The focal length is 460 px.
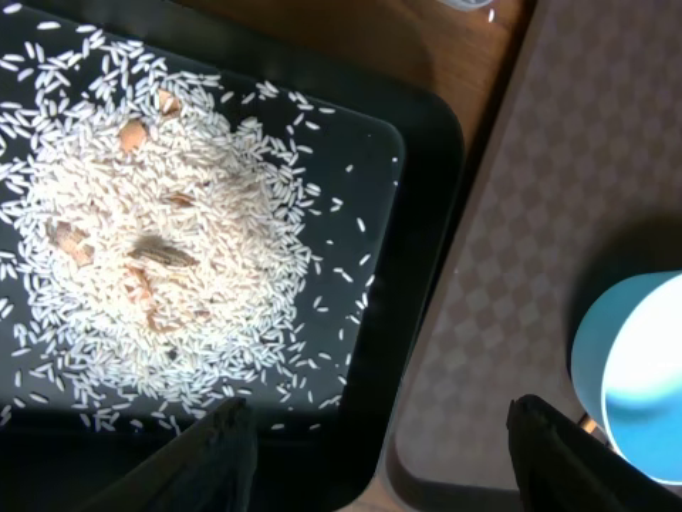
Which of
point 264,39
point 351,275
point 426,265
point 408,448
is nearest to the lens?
point 264,39

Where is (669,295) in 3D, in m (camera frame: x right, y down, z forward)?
(0.196, 0.023, 0.258)

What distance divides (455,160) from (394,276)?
2.50 inches

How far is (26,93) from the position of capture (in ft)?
0.590

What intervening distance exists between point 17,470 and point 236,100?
0.566ft

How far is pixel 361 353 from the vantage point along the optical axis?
9.20 inches

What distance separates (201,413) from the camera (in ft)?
0.730

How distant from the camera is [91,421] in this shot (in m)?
0.211

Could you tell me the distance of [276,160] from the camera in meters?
0.205

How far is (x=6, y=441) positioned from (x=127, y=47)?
0.168m

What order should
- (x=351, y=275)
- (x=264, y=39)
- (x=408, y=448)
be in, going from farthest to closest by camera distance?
(x=408, y=448), (x=351, y=275), (x=264, y=39)

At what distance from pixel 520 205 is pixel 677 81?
0.121m

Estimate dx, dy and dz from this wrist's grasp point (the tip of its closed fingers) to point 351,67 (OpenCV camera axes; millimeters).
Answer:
(-3, -104, 77)

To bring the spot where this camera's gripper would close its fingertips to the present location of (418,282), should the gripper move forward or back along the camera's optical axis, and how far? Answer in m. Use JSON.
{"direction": "forward", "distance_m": 0.106}

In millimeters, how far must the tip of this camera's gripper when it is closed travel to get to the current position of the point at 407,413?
166

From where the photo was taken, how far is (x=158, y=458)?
69mm

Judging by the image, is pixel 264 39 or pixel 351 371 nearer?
pixel 264 39

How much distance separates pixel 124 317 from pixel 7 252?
0.049 m

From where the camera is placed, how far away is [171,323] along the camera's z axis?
0.208m

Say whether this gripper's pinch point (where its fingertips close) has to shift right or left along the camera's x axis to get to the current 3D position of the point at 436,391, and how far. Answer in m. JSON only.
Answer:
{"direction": "right", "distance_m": 0.046}

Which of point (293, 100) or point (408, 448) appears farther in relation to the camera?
point (408, 448)

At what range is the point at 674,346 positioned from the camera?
10.58 inches

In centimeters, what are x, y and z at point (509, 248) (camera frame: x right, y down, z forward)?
(9.1, -0.4, 24.3)

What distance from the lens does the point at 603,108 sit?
239mm

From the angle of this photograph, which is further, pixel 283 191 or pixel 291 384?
pixel 291 384

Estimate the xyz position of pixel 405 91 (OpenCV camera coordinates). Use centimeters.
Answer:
(2.5, -6.4, 17.8)

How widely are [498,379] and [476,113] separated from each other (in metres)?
0.148
